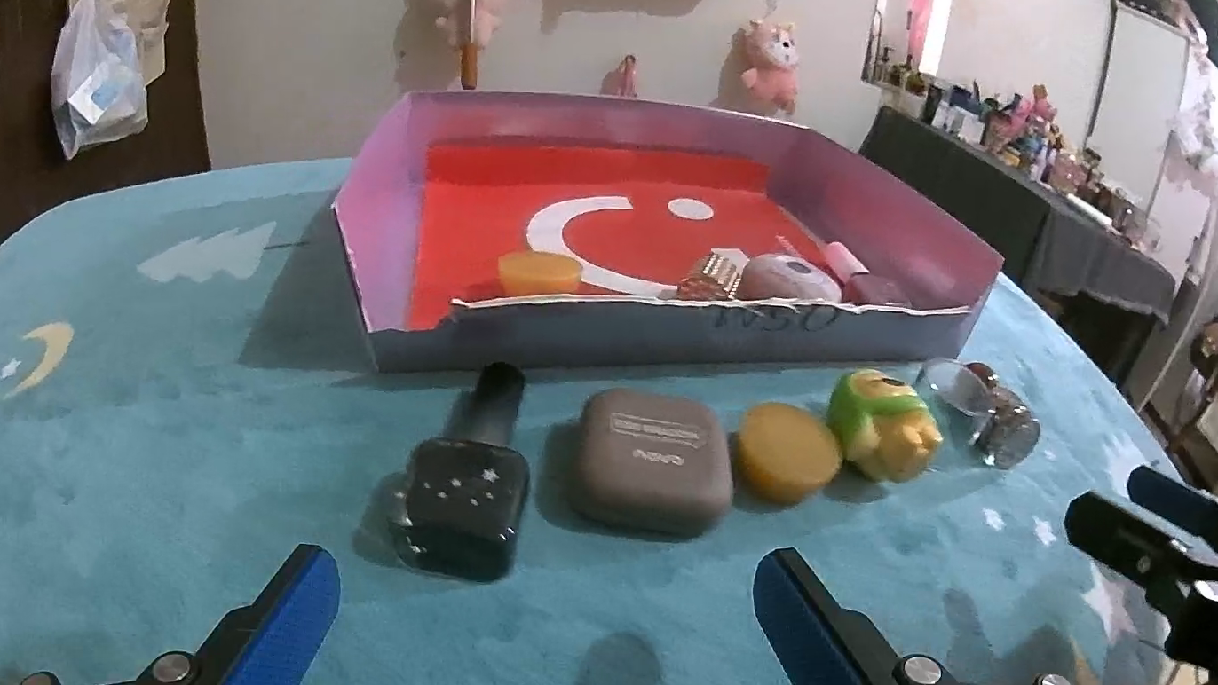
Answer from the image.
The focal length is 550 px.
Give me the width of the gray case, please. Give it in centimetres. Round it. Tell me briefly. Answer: About 5 cm, judging by the image.
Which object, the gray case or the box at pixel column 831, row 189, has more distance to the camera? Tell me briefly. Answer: Farther: the box
